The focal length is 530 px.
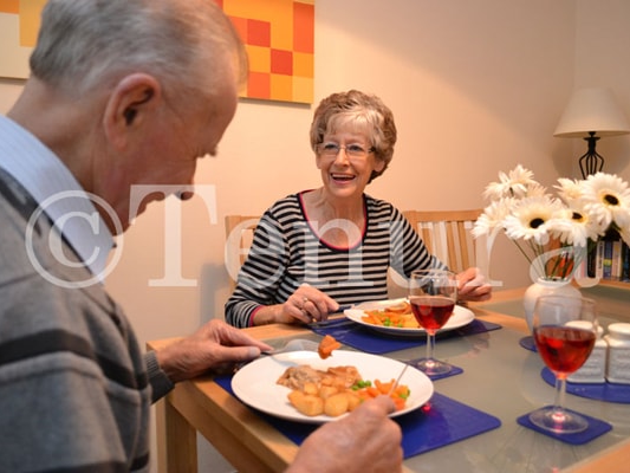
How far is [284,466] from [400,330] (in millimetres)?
540

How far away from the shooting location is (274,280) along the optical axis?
5.37 feet

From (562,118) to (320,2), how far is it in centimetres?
168

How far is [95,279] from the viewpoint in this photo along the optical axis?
0.57 meters

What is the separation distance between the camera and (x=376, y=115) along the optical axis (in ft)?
5.77

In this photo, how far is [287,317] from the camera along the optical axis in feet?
4.13

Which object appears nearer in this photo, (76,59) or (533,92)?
(76,59)

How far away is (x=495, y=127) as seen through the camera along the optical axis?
3.12 m

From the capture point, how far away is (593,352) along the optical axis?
92cm

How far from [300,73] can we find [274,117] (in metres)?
0.22

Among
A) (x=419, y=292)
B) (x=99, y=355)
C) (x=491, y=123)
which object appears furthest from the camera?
(x=491, y=123)

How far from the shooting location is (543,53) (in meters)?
3.31

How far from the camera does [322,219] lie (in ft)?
5.81

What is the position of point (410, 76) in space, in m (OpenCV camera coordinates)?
(0.49, -0.83, 2.71)

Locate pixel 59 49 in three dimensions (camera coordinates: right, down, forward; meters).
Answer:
(-0.30, -0.22, 0.61)

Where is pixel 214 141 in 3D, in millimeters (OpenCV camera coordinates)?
(-142, -134, 741)

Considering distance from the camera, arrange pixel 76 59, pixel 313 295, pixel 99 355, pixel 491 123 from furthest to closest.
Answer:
pixel 491 123
pixel 313 295
pixel 76 59
pixel 99 355

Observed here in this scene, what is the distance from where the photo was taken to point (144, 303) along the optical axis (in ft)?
6.72

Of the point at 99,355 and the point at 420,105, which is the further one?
the point at 420,105

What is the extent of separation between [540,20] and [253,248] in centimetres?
266

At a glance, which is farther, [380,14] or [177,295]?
[380,14]

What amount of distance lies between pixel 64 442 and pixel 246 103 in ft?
6.27

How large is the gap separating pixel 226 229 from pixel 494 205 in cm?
116
